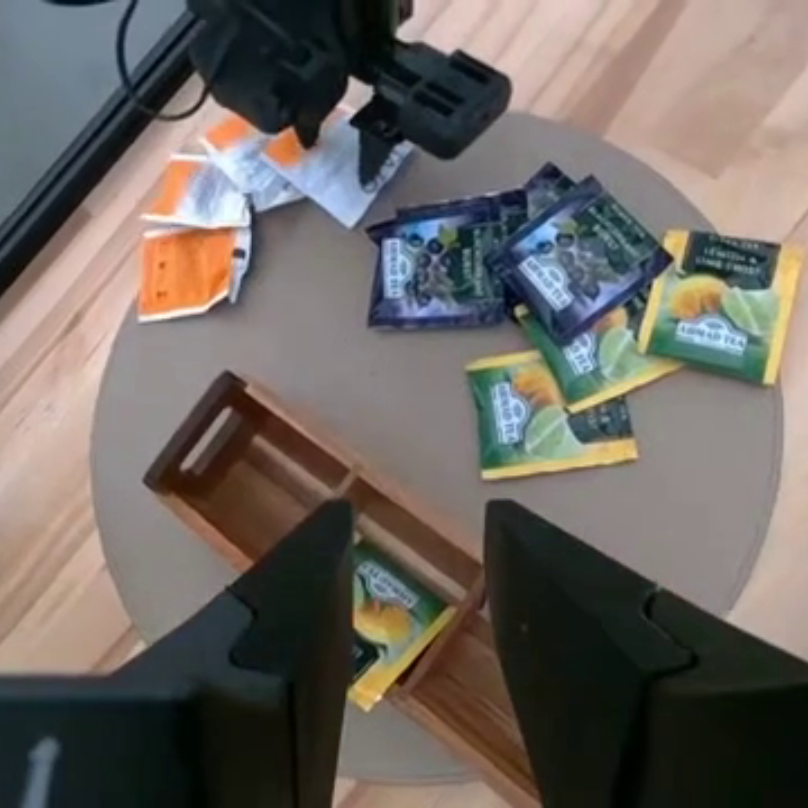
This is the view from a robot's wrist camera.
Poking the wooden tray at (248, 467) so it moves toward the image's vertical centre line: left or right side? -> left
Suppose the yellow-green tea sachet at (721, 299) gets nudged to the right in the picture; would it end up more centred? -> no
